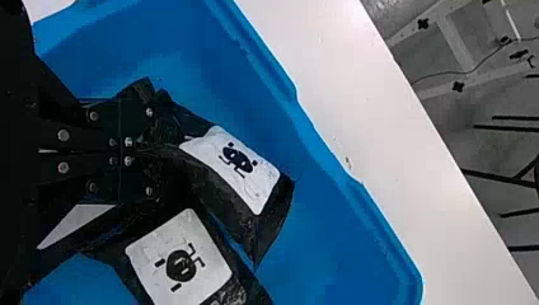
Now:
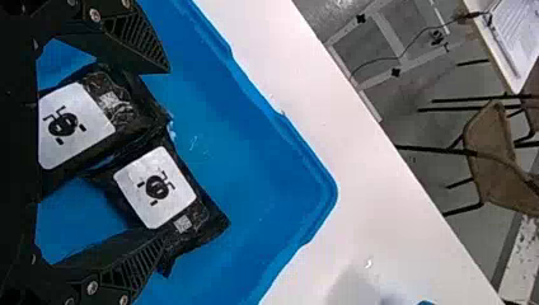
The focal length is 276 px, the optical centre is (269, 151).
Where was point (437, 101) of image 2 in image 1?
[499, 117]
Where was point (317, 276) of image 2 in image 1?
out of view
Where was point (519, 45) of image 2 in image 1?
out of view
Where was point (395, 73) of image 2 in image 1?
[458, 87]
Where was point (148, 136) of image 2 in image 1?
[174, 199]
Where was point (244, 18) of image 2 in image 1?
[307, 35]
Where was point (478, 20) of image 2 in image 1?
out of view
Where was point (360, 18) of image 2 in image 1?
[422, 23]
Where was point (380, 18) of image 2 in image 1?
[448, 25]
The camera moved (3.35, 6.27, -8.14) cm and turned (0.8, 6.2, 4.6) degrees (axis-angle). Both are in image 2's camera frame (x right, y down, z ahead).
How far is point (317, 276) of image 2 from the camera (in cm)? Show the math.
Same point in image 1: out of view, so can't triangulate
Estimated depth: about 38.5 cm
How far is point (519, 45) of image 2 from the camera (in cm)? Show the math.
Same point in image 1: out of view, so can't triangulate
Estimated depth: about 87.4 cm
